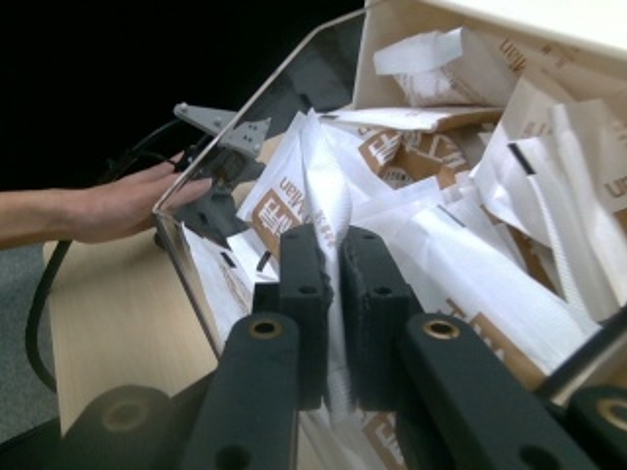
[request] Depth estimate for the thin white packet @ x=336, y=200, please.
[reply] 0.116 m.
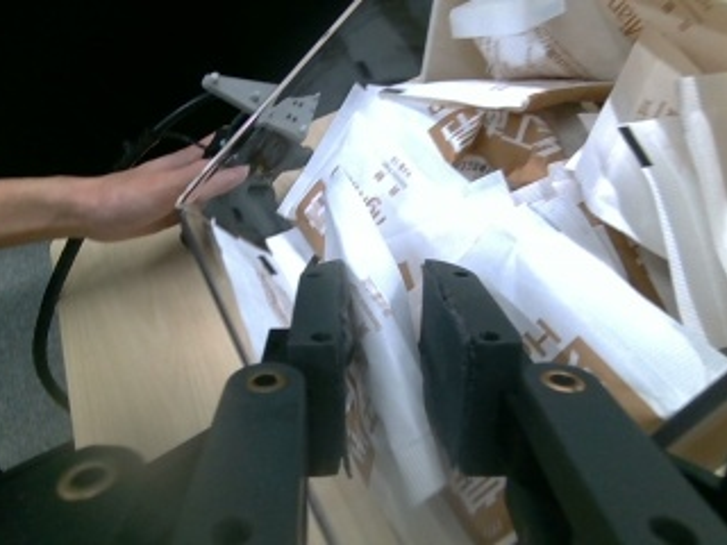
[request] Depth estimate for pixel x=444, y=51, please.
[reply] 0.164 m.
